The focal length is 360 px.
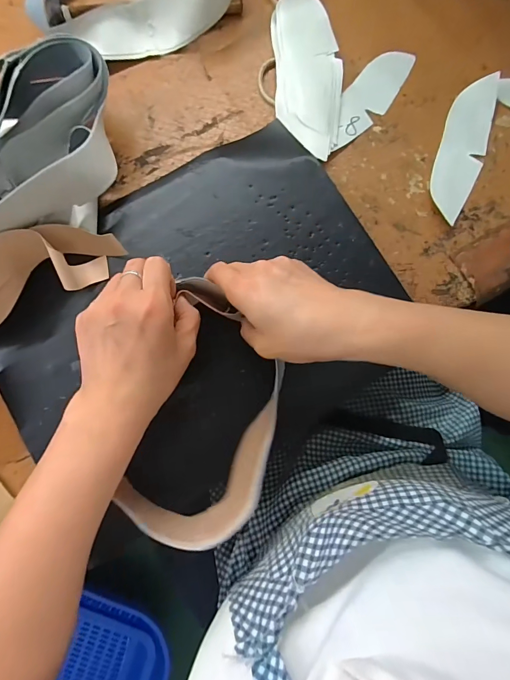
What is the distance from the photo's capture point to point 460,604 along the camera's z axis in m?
0.19

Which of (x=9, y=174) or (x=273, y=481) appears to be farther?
(x=273, y=481)

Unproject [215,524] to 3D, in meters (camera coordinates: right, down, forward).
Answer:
(-0.033, 0.156, 0.319)

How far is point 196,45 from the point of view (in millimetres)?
429

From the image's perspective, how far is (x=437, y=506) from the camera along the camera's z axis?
0.773ft

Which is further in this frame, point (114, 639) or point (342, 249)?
point (114, 639)

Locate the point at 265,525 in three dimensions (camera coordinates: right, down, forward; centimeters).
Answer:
(1.2, 20.2, 40.8)

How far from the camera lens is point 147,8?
403 mm

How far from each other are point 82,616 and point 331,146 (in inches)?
47.63

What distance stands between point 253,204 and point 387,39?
0.970 feet

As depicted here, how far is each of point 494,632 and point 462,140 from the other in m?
0.47

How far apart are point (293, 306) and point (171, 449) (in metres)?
0.20

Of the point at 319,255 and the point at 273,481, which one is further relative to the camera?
the point at 273,481

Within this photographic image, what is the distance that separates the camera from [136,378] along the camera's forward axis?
256mm

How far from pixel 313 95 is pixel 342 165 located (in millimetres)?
90

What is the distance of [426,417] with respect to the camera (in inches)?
17.90

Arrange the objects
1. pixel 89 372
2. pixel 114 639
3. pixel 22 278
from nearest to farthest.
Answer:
pixel 89 372, pixel 22 278, pixel 114 639

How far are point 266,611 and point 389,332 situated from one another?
192mm

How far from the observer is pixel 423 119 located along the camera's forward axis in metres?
0.43

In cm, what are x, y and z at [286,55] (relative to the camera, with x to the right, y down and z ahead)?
(4.0, -35.3, 41.4)

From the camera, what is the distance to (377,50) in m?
0.43

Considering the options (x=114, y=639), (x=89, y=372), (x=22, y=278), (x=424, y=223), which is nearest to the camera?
(x=89, y=372)

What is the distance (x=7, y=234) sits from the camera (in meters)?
0.33
